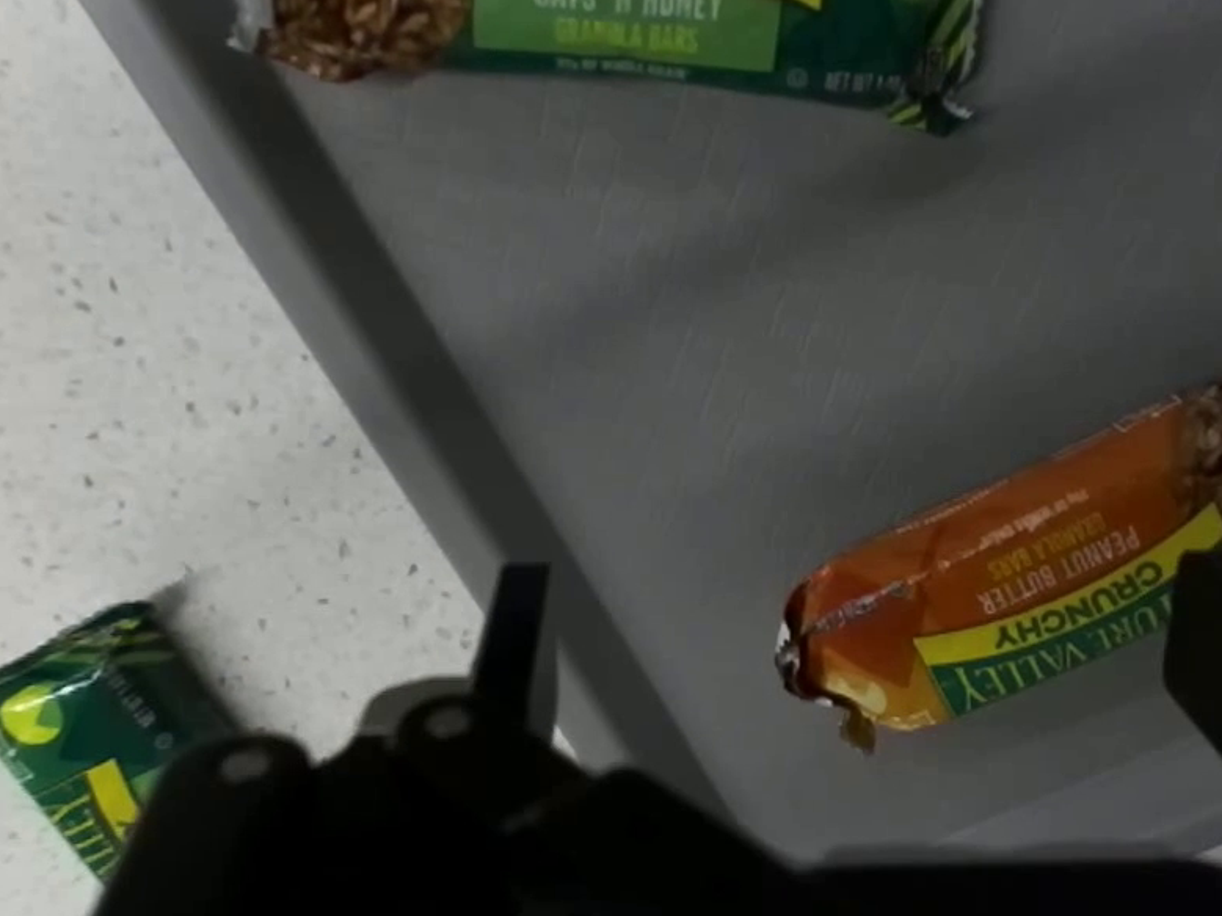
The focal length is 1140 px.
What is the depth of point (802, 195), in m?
0.233
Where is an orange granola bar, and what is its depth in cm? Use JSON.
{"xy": [1028, 577], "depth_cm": 23.6}
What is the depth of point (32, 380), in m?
0.249
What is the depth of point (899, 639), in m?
0.242
